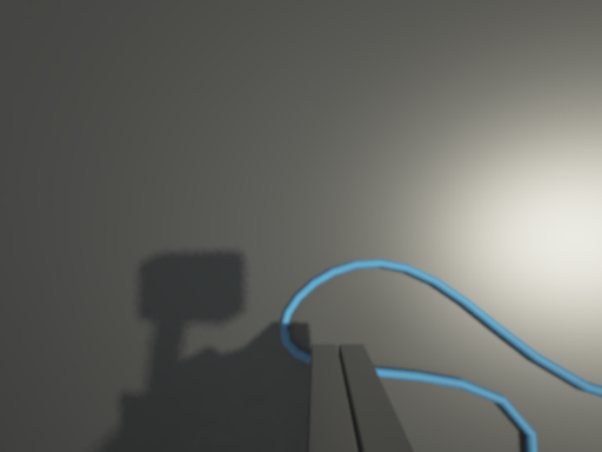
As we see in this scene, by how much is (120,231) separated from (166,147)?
53 millimetres

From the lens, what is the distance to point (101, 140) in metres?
0.178

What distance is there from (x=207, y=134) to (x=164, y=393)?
0.437ft

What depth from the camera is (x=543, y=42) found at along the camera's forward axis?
124mm

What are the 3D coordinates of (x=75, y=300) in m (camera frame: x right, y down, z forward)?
(-0.127, 0.042, 0.170)

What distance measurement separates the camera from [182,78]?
16.8 cm

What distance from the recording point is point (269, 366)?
137 millimetres

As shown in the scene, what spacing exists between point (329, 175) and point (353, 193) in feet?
0.046

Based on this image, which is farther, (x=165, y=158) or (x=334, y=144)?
(x=165, y=158)

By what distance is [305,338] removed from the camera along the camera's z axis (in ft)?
0.442

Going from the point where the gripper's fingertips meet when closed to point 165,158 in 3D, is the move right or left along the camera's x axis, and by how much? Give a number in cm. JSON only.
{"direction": "left", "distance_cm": 8.5}

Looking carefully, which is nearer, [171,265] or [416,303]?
[416,303]

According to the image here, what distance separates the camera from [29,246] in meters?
0.183

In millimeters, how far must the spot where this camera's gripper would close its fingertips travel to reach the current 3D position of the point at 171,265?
106

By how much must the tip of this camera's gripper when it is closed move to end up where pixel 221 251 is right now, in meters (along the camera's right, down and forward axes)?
(-0.050, -0.032, 0.061)

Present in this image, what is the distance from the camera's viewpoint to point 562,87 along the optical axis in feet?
0.394

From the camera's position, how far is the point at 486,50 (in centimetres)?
12.9

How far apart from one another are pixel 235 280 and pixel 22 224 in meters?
0.149

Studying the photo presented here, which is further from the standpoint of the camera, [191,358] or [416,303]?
[191,358]

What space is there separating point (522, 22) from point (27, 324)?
0.969 ft

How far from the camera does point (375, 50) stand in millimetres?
141

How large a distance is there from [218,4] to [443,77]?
12.9 centimetres

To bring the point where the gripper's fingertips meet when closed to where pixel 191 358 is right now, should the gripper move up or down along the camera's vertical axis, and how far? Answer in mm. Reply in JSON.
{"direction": "down", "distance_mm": 20}

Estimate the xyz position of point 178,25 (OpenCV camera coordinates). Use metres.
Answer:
(-0.071, -0.115, 0.173)

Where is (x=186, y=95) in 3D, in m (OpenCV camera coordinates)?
(-0.063, -0.072, 0.166)
